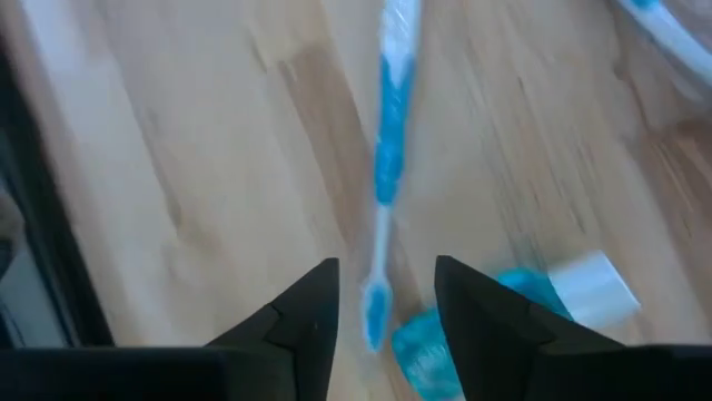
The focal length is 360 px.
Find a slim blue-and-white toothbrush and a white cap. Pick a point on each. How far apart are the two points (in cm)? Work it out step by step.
Slim blue-and-white toothbrush: pixel (398, 18), depth: about 14.6 cm
White cap: pixel (596, 296), depth: about 12.1 cm
Difference across the image: about 12.5 cm
Depth difference = 14.6 - 12.1 = 2.5 cm
Distance = sqrt(difference across the image^2 + depth difference^2) = sqrt(12.5^2 + 2.5^2) = 12.7 cm
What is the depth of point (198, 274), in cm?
21.3
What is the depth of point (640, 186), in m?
0.126
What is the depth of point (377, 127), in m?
0.158
